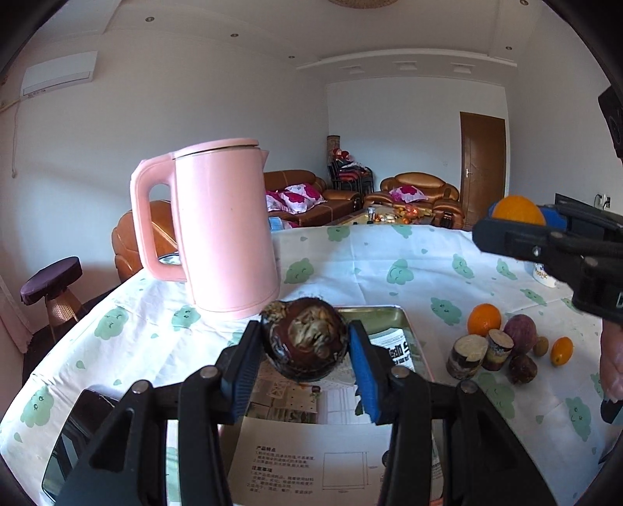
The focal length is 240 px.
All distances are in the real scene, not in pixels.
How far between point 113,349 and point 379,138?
15.256 feet

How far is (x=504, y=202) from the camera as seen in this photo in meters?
0.09

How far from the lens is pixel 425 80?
2.88 m

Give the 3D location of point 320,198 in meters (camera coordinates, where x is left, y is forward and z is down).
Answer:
(-0.208, 3.134, -0.915)

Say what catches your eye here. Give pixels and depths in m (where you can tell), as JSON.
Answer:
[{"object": "pink kettle", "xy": [222, 229], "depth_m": 0.266}, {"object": "dark brown fruit", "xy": [305, 344], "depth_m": 0.099}, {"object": "phone", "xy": [74, 432]}, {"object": "worktop", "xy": [350, 264], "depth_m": 0.411}, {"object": "purple fruit", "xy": [520, 331]}, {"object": "open tin", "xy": [401, 315], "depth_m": 0.228}]

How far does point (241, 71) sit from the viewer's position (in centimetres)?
230.0

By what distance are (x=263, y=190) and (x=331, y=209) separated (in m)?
2.64

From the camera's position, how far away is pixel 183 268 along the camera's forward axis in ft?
0.96

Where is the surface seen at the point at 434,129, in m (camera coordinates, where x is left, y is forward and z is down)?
(-2.264, 3.204, -2.402)

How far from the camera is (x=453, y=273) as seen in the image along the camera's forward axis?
384mm

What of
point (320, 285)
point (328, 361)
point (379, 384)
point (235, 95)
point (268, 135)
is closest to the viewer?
point (379, 384)

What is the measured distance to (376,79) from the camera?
3325 millimetres

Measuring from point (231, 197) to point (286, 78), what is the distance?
13.262 ft

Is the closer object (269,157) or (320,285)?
(320,285)

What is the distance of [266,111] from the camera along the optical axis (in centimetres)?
286.7

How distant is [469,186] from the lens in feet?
10.77

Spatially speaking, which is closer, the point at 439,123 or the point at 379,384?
the point at 379,384

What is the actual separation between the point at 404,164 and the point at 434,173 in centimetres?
57.4
